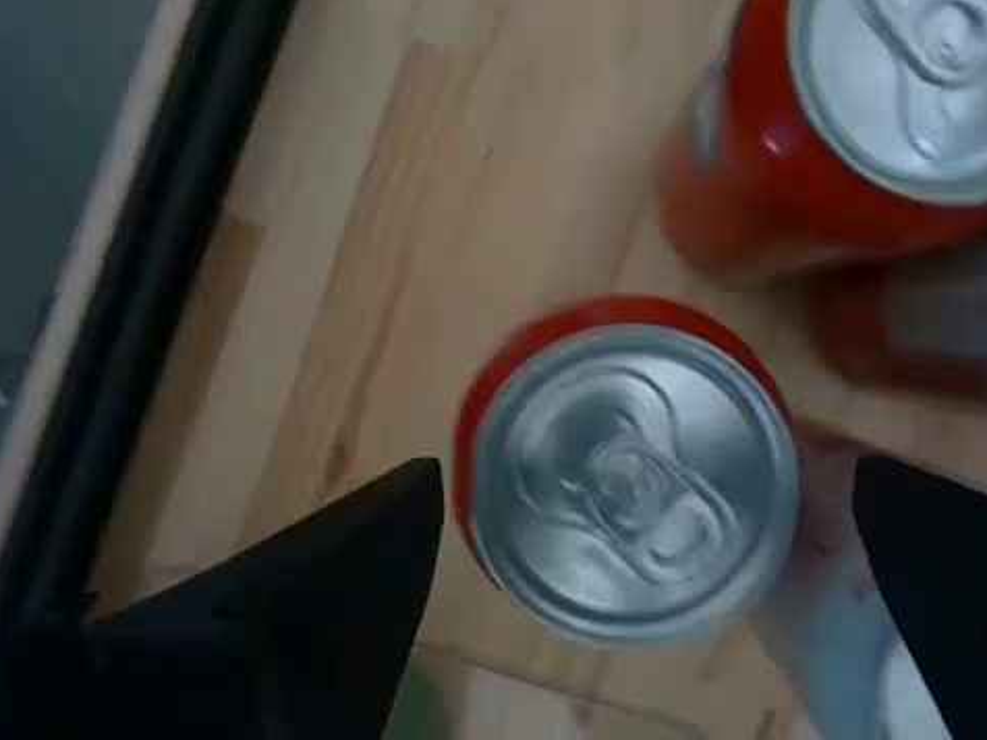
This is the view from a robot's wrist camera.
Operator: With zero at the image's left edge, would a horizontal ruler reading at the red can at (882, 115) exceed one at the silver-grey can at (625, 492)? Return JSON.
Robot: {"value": "yes"}
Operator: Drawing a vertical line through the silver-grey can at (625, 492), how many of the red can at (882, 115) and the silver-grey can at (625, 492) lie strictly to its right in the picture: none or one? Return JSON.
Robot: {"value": "one"}
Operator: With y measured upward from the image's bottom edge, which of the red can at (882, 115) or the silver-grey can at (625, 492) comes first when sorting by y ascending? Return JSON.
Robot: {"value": "the silver-grey can"}
